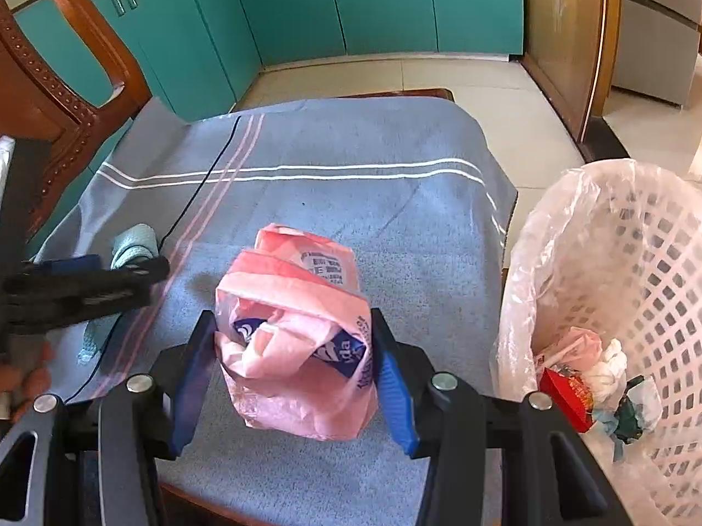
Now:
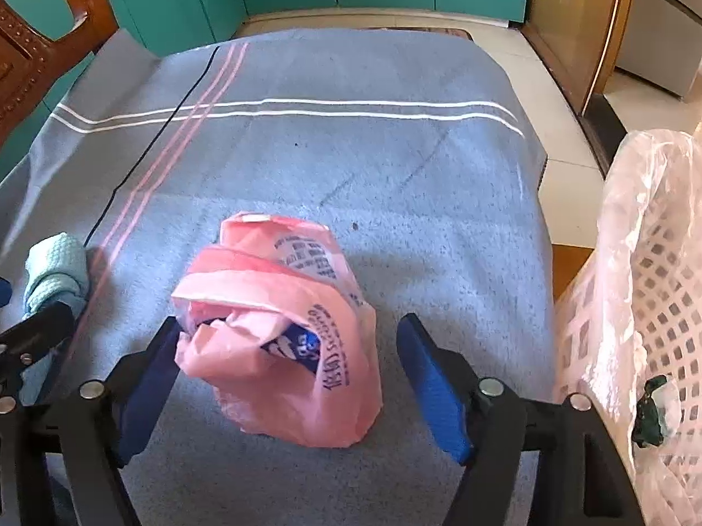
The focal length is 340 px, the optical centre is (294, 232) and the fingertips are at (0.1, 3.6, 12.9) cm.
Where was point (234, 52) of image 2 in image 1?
[253, 122]
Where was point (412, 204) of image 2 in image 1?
[386, 245]
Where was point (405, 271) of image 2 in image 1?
[378, 293]
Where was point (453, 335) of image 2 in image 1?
[412, 335]
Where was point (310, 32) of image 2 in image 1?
[314, 102]
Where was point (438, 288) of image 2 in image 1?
[401, 303]
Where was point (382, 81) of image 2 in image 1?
[369, 146]
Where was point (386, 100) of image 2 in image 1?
[372, 163]
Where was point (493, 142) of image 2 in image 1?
[453, 192]
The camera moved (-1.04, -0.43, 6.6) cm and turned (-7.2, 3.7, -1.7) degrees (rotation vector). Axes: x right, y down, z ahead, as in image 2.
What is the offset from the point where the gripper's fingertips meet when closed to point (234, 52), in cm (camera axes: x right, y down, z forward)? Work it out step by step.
In image 1: (253, 122)
Lens distortion: too large to triangulate
Depth by eye ≈ 28.3 cm
Right of the camera ≈ -5.6 cm
Down from the camera ≈ -16.9 cm
Offset = (right, down, depth) − fingertips = (-5.6, -16.9, 28.3) − (0.1, 3.6, 12.9) = (-5.7, -20.5, 15.4) cm
Between the fingers? no
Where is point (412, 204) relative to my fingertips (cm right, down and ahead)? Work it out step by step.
In image 1: (386, 245)
Lens distortion: small
With the camera's turn undone = (386, 245) rotated by (7.2, -3.7, 1.7) degrees = (363, 205)
Disparity in x = 363 − 412 = -49 px
Pixels from centre = 363 − 294 = 69 px
Depth = (focal length × move right − pixels from centre × move ahead) / disparity = (340 × (-1.04) − 69 × 6.6) / (-49) = (-353.6 − 455.4) / (-49) = -809 / (-49) = 16.5 cm
Right of the camera ≈ 6.0 cm
Down from the camera ≈ -1.4 cm
Offset = (right, down, depth) − fingertips = (6.0, -1.4, 16.5) − (0.1, 3.6, 12.9) = (5.9, -5.0, 3.6) cm
Between the fingers? no
